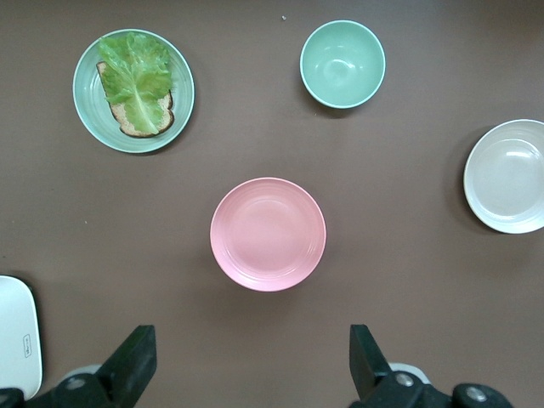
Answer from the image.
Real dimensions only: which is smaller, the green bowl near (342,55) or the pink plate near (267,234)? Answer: green bowl
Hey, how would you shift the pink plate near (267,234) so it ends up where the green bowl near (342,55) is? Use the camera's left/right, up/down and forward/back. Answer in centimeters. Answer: 13 right, 30 up, 4 back
